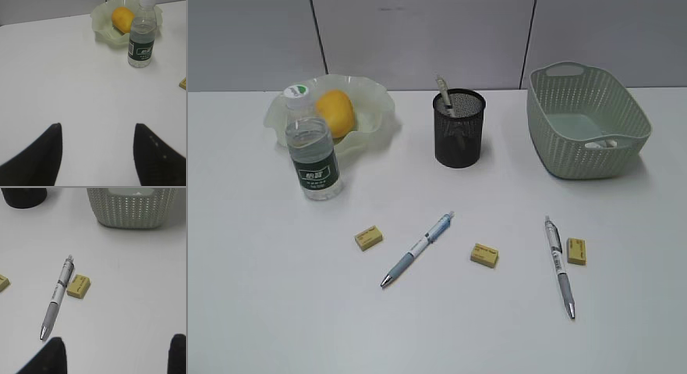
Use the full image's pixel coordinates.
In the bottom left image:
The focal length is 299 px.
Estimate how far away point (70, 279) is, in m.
0.432
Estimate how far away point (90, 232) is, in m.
0.493
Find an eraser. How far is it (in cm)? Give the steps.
Location: (78, 286)
Endpoints: (73, 296), (84, 275)
Span in pixels = sqrt((84 - 73)**2 + (296 - 275)**2) = 24 px
Actual span ~ 3.3 cm
Distance = focal length * actual span / span in pixels = 299 * 3.3 / 24 = 41.1 cm
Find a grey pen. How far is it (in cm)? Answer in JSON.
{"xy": [58, 296], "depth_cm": 40.4}
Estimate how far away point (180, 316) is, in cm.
39.2
